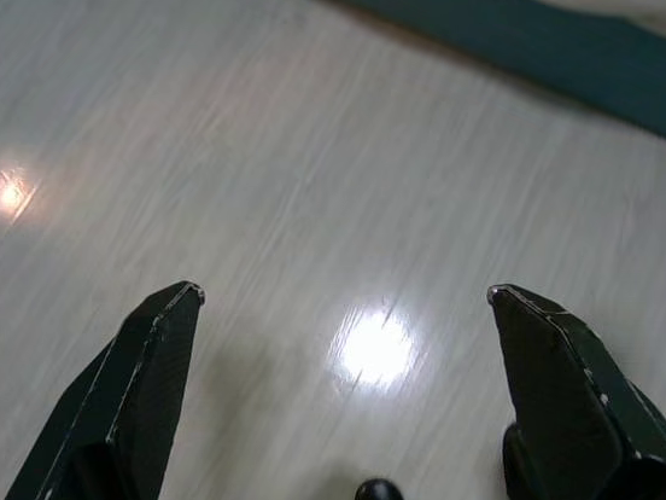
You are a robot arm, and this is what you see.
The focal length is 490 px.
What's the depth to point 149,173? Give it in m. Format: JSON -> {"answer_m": 0.718}
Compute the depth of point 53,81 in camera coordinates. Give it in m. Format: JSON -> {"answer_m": 0.793}
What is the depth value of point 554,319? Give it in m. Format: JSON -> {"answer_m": 0.087}
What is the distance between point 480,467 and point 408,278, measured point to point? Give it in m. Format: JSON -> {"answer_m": 0.254}
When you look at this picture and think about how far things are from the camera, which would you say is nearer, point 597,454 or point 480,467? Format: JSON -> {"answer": "point 597,454"}
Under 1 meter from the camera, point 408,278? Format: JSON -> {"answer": true}
